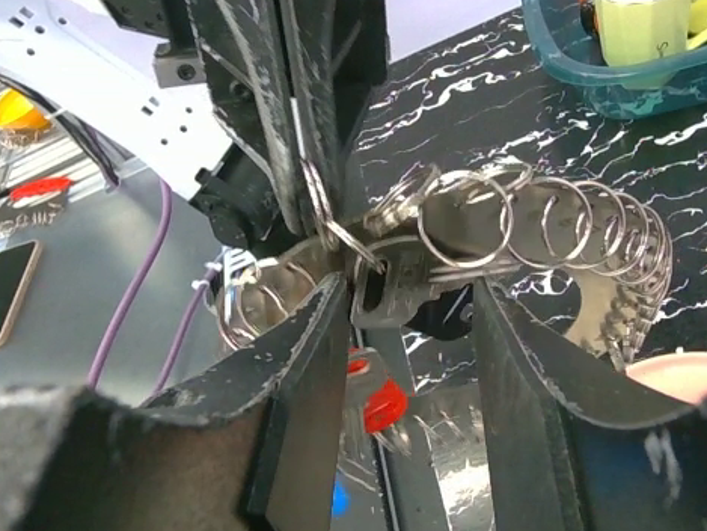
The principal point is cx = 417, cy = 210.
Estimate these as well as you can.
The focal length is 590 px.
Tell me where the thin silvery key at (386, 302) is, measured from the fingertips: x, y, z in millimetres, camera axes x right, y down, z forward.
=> (-6, 4, 1)
